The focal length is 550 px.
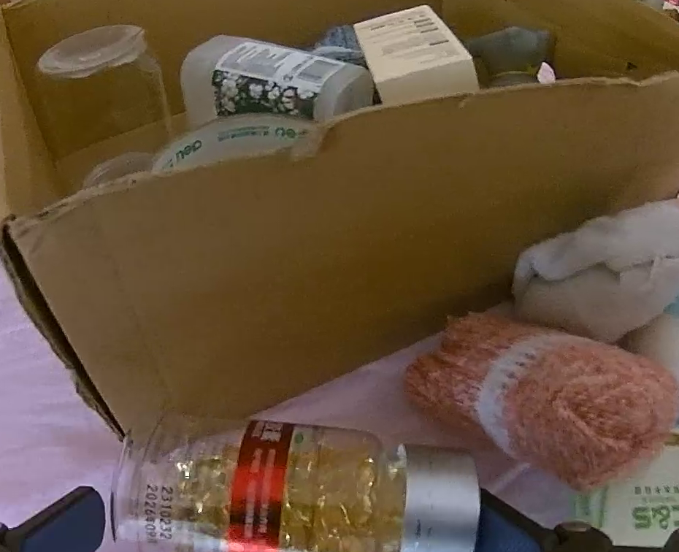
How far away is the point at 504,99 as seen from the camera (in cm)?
12.6

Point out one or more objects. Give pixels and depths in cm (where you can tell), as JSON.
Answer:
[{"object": "pink knitted sock roll", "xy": [550, 409], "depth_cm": 11.8}, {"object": "cardboard box", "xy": [288, 259], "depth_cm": 13.0}, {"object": "clear capsule bottle", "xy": [295, 504]}, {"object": "green-and-white packet", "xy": [645, 500], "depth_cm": 14.0}]

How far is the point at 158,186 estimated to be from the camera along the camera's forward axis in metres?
0.099

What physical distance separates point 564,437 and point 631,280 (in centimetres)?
6.3

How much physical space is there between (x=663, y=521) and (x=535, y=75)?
231mm

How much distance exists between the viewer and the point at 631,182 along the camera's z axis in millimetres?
197

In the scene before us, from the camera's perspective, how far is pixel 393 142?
4.70 inches

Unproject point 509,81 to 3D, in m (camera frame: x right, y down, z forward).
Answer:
(0.091, -0.105, 0.268)

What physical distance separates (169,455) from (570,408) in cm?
9.4

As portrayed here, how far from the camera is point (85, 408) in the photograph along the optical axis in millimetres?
179

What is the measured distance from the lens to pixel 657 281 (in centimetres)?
14.8

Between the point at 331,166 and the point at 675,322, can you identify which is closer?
the point at 331,166

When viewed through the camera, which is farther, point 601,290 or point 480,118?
point 601,290

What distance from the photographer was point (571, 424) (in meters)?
0.113

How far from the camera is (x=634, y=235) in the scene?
0.152 m

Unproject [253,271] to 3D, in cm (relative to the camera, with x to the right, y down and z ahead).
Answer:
(-2.0, -0.1, 12.8)
